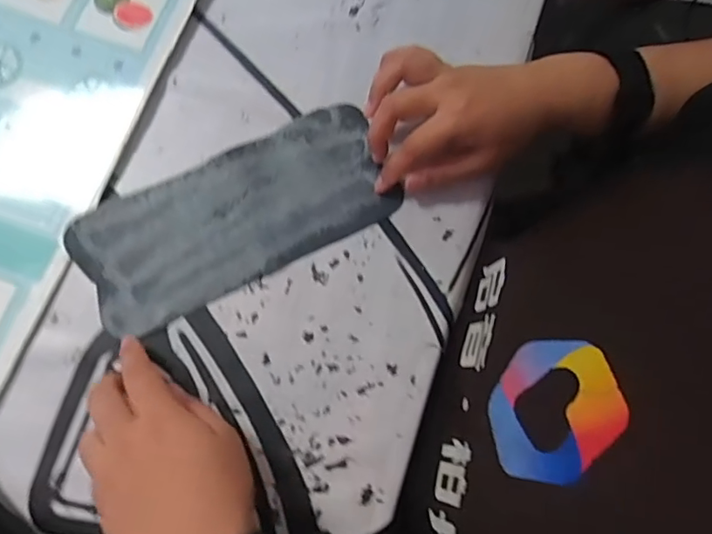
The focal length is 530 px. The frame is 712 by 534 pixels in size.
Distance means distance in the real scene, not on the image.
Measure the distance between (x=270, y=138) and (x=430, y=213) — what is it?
13.4cm

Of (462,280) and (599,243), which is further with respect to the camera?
(462,280)

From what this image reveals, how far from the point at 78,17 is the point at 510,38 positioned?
347 mm

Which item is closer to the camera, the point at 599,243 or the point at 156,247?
the point at 599,243

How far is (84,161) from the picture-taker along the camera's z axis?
0.391 metres

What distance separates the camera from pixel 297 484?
34.5 centimetres

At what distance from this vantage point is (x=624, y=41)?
2.907ft

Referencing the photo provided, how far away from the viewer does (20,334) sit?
0.361 meters

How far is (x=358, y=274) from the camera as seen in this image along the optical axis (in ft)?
1.244

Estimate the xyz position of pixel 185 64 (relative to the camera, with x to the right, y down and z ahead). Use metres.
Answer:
(-0.132, -0.157, 0.411)

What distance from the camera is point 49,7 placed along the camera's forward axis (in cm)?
42.1

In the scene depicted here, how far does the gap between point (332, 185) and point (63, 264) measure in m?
0.198

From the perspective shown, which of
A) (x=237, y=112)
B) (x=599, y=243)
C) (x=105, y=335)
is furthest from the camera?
(x=237, y=112)

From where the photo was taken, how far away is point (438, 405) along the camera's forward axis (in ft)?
1.185

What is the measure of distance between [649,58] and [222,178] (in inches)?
12.85

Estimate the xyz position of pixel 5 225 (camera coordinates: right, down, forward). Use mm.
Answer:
(-248, -29, 376)

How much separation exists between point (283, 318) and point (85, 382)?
13.7 cm

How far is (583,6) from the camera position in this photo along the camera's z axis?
82.7 cm

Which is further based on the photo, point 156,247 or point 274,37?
point 274,37

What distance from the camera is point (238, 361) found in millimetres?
362

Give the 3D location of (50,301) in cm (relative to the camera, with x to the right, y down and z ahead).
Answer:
(-21.1, 2.4, 36.7)

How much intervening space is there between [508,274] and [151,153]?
0.273 metres

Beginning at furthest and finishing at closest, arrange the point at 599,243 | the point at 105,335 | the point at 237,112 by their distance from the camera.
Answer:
1. the point at 237,112
2. the point at 105,335
3. the point at 599,243
